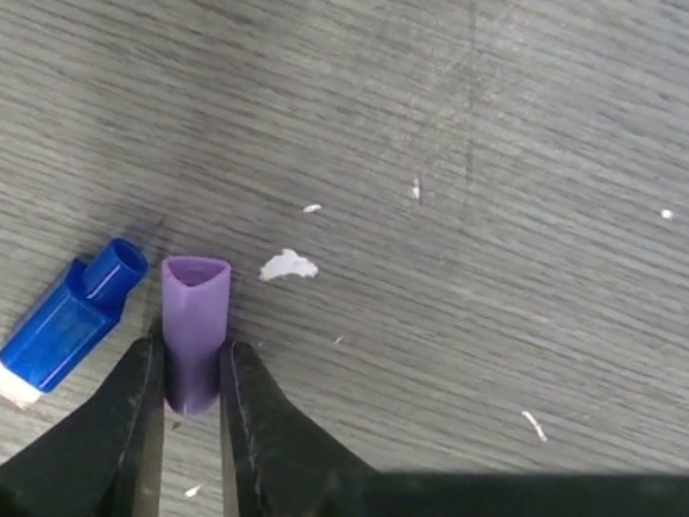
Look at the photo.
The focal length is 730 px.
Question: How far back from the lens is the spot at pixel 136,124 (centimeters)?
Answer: 12.3

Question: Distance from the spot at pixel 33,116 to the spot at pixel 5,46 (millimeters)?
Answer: 12

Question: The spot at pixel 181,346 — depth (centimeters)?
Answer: 13.7

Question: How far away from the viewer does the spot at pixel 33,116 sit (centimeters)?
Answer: 12.1

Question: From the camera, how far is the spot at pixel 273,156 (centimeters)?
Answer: 12.9

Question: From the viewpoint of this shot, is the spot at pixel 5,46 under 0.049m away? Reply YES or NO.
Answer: NO

